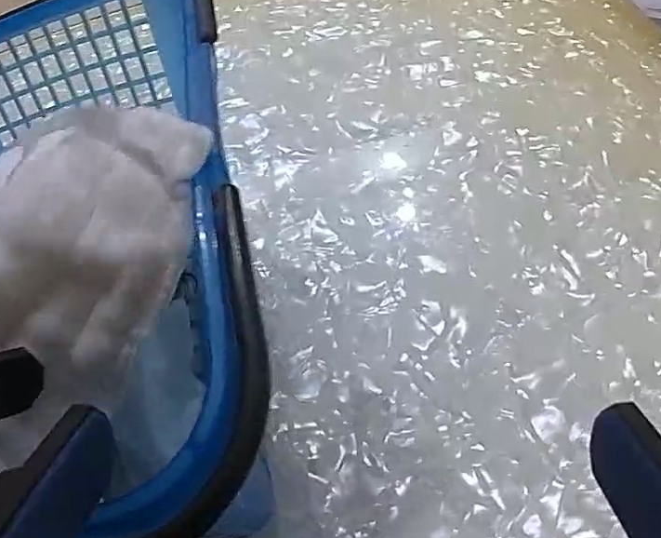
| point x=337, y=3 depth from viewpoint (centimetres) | 43.0 |
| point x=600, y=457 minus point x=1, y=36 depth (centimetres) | -14.2 |
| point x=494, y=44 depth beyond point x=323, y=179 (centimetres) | 5.9 |
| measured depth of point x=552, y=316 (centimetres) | 25.1 |
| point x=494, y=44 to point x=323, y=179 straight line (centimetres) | 17.6 |
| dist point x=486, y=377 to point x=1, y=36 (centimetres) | 29.0 |
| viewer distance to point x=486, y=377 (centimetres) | 23.9 |
